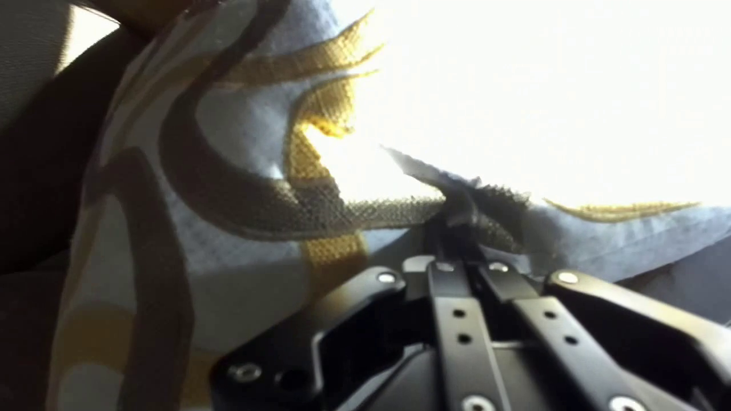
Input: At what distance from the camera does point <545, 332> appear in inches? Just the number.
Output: 3.6
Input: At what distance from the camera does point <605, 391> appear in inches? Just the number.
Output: 2.8
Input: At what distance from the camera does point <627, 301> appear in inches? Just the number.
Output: 4.3
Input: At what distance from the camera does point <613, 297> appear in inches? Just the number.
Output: 4.4
